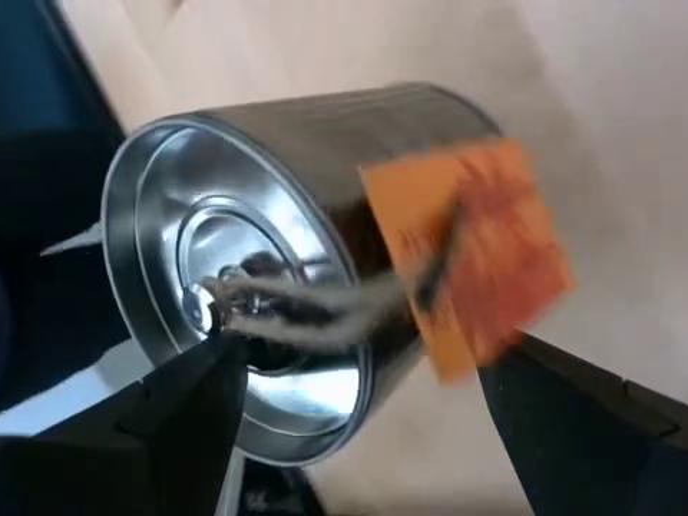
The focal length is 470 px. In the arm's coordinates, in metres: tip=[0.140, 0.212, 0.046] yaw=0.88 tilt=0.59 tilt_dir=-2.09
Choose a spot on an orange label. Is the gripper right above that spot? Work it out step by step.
Orange label: at (508, 277)
Spot straight below the gripper: (360, 341)
Offset right in the image ~ 0.029 m
Offset up in the image ~ 0.026 m
Image right, in the arm's axes = (cos(yaw), sin(yaw)) = (cos(0.88), sin(0.88)) = (0.637, 0.771)
Image up, in the arm's axes = (-sin(yaw), cos(yaw)) = (-0.771, 0.637)
Move = offset right * image right + offset up * image up = 0.029 * (0.637, 0.771) + 0.026 * (-0.771, 0.637) = (-0.002, 0.039) m
Goal = tip + move = (0.140, 0.212) + (-0.002, 0.039) = (0.138, 0.251) m
Distance to move = sqrt((-0.002)**2 + 0.039**2) = 0.039 m
Lined up (within 0.02 m)? 0.039 >= 0.02, so no
